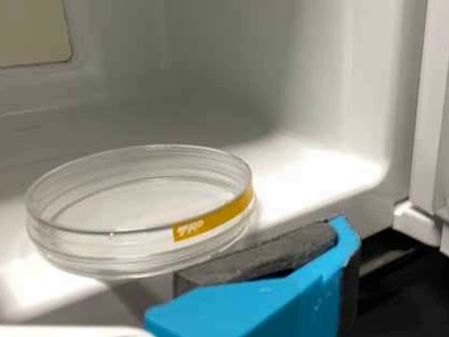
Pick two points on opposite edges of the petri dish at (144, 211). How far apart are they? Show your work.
True span ~ 8.9 cm
Edge pixels: (27, 228), (254, 194)
Span in pixels = sqrt((254 - 27)**2 + (228 - 194)**2) = 230 px
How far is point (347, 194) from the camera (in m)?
0.255
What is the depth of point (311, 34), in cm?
29.0
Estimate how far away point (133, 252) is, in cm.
17.7
